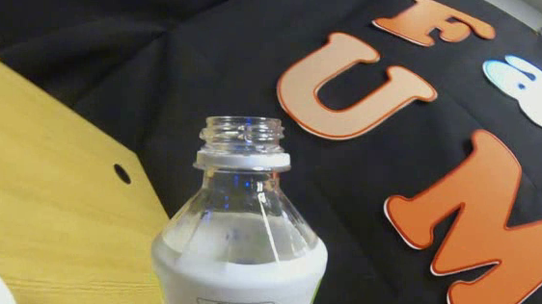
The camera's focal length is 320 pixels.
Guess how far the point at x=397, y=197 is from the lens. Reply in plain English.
From the lens, the point at x=397, y=197 is about 20.9 inches away.

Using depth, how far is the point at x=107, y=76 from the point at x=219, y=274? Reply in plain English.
As the crow flies, the point at x=107, y=76 to the point at x=219, y=274 is 34.2 inches.

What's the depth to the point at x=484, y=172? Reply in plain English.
The distance between the lens and the point at x=484, y=172 is 20.0 inches.

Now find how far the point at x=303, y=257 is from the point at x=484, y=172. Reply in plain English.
The point at x=484, y=172 and the point at x=303, y=257 are 23.3 inches apart.

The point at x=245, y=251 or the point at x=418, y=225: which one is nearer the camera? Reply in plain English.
Of the point at x=245, y=251 and the point at x=418, y=225, the one in front from the camera's view is the point at x=245, y=251.

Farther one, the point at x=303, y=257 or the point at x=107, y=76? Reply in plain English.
When the point at x=303, y=257 and the point at x=107, y=76 are compared by camera distance, the farther is the point at x=107, y=76.

